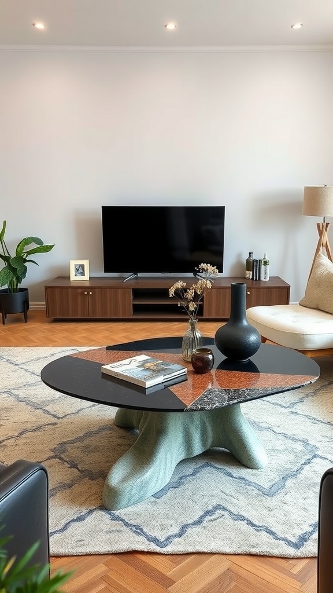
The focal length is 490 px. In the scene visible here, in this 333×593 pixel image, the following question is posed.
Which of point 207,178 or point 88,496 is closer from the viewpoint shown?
point 88,496

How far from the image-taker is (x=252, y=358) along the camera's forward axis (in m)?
2.55

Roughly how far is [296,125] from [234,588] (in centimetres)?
468

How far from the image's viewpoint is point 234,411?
2.28m

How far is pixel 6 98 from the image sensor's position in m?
5.13

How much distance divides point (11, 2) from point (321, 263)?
10.6 ft

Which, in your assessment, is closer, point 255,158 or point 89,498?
point 89,498

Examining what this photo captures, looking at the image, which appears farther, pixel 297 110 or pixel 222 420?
pixel 297 110

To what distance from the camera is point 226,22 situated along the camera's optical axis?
4.37m

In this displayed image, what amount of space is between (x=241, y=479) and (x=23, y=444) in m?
1.09

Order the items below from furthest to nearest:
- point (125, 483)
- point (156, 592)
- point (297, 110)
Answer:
point (297, 110) > point (125, 483) > point (156, 592)

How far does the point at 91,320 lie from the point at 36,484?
156 inches

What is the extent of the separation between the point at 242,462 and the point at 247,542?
1.73ft

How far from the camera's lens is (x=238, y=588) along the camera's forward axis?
61.4 inches

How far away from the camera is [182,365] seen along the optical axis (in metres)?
2.43

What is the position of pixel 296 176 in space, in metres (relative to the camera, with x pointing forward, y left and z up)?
(5.29, -1.40, 1.29)

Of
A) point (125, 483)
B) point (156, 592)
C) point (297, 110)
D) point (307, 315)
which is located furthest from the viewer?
point (297, 110)

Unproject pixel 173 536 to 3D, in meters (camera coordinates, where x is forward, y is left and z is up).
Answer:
(1.79, -0.03, -0.87)

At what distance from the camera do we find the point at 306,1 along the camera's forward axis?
3928 mm

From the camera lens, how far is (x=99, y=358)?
8.32 feet

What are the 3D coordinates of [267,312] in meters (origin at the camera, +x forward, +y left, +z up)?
(3.72, -0.76, -0.12)

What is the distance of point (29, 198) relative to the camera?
209 inches

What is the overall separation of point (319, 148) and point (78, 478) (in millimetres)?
4372
